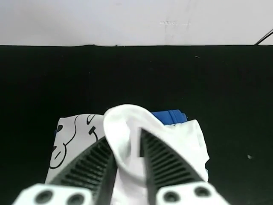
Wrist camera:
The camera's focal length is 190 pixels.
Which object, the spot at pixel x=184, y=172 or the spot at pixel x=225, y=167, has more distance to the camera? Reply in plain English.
The spot at pixel x=225, y=167, by depth.

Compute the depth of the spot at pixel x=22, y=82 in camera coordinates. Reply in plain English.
I'd estimate 12.0 in.

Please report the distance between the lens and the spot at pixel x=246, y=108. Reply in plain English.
Somewhere near 13.7 in.

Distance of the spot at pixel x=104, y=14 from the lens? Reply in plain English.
About 12.2 in.

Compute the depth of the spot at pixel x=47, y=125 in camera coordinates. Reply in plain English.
Its depth is about 11.2 in.

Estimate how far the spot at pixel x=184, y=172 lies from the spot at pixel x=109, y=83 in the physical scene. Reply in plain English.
It's about 10.0 in.

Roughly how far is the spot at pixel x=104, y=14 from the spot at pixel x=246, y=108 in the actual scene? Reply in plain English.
11.6 in or so.

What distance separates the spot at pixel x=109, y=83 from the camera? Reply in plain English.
Its depth is about 12.9 in.

